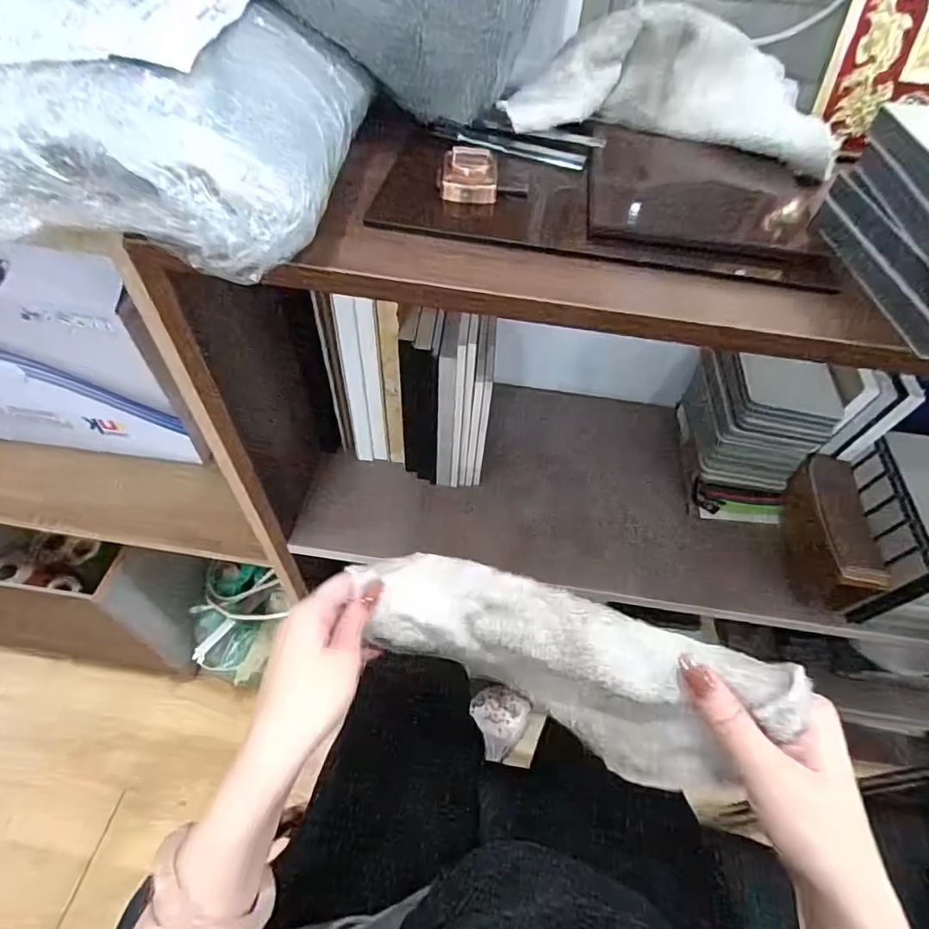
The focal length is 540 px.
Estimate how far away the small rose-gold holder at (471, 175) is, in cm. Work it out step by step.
Endpoints: (467, 146), (467, 205)
Real size ≈ 3.9 cm
Size in the image = 205 - 146 = 59 px
Depth = focal length · real size / size in the image = 540 · 3.9 / 59 = 35.7 cm
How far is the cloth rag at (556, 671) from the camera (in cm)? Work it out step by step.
Endpoints: (349, 569), (807, 717)
Real size ≈ 30.4 cm
Size in the image = √((807 - 349)² + (717 - 569)²) = 481 px
Depth = focal length · real size / size in the image = 540 · 30.4 / 481 = 34.1 cm
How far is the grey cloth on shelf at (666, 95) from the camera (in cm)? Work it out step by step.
Endpoints: (501, 101), (837, 155)
Real size ≈ 26.5 cm
Size in the image = √((837 - 501)² + (155 - 101)²) = 340 px
Depth = focal length · real size / size in the image = 540 · 26.5 / 340 = 42.1 cm
